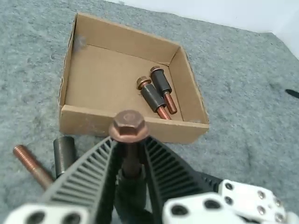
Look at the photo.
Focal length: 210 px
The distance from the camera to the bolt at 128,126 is 0.104 meters.
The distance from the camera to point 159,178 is 0.088 meters.
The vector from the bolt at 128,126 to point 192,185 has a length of 0.040 meters.
